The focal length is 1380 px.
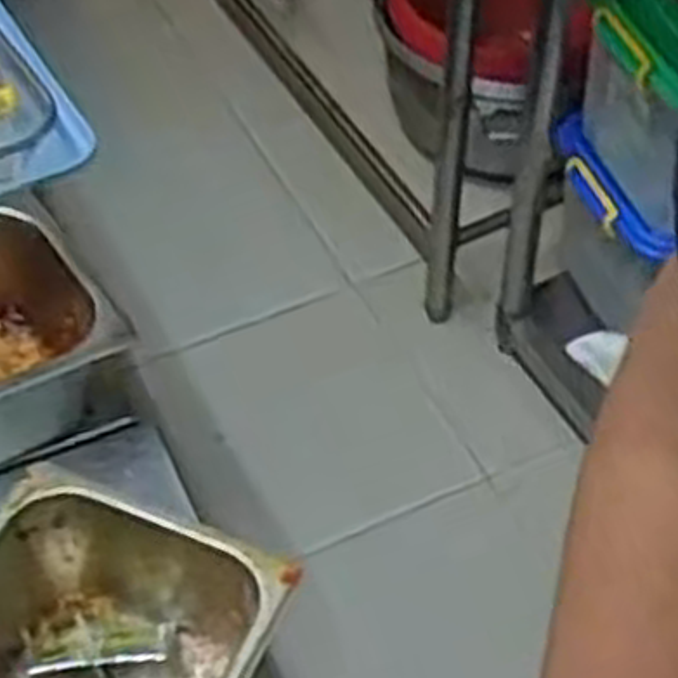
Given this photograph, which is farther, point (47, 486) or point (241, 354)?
point (241, 354)

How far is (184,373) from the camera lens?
1.93 metres

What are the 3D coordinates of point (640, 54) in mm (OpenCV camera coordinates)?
(326, -308, 1487)

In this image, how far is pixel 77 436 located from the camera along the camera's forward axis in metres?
0.91

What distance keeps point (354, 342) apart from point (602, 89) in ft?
1.82

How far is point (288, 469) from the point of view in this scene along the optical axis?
1.90 metres

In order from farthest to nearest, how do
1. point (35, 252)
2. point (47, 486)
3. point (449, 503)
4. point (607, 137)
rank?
point (449, 503), point (607, 137), point (35, 252), point (47, 486)

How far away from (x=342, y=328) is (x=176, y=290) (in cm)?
26.5

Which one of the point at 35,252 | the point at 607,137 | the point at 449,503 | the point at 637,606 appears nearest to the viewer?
the point at 637,606

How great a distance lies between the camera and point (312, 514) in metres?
1.88

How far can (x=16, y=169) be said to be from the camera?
1.06 m

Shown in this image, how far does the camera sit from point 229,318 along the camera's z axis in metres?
2.07

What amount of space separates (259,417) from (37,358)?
0.97 metres

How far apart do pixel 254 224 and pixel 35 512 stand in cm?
142.0

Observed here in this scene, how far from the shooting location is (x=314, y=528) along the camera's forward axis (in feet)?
6.14

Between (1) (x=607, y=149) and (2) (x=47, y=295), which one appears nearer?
(2) (x=47, y=295)

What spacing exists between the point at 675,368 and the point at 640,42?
1.10 meters

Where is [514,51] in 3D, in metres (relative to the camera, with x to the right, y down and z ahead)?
(0.256, -0.421, 2.014)

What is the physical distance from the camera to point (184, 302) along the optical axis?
2.05 metres

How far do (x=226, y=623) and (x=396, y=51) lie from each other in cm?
129.8

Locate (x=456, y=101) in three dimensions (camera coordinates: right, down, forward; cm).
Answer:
(14.2, -28.7, 166.4)

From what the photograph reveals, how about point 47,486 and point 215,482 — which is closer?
point 47,486

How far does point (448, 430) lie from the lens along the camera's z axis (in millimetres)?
1921
